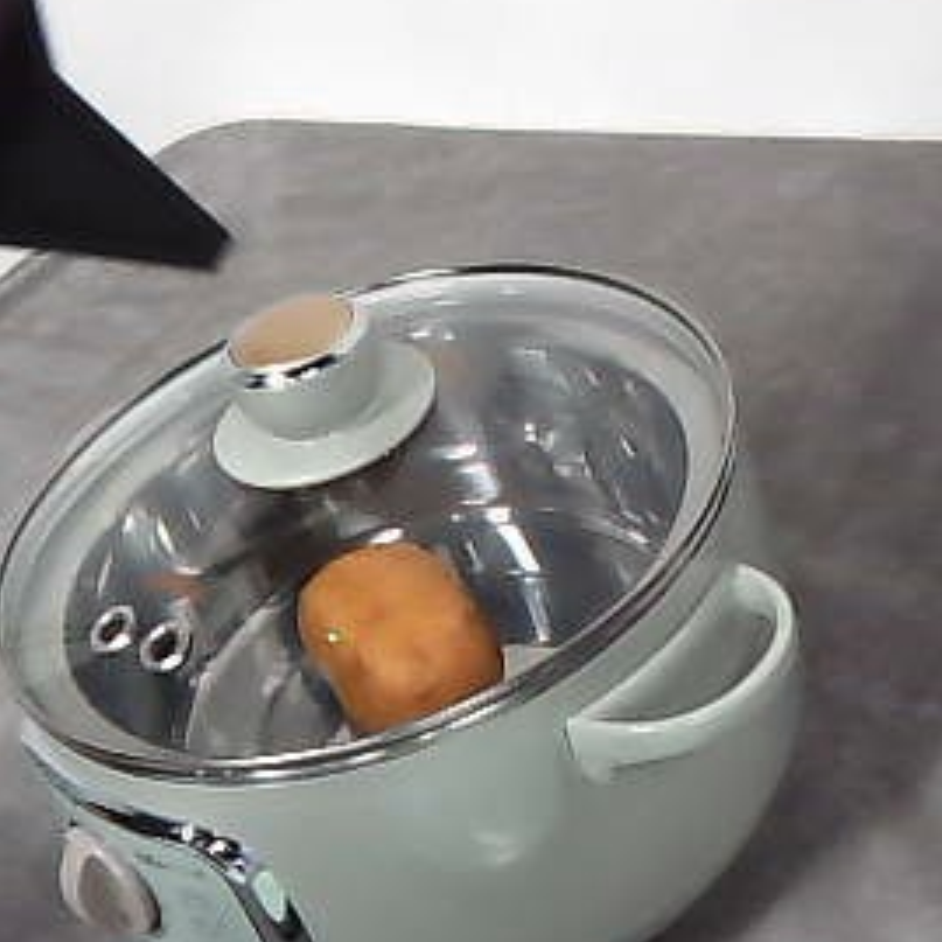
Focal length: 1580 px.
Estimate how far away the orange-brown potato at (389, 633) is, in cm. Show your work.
Actual span ≈ 5.5 cm
Edges: (320, 669), (467, 595)
Span in pixels = √((467 - 320)² + (669 - 595)²) = 165 px
Distance from the camera = focal length × actual span / span in pixels = 1580 × 5.5 / 165 = 52.7 cm
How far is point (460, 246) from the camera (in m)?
0.882
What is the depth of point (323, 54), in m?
1.022
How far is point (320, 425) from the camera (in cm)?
45.9
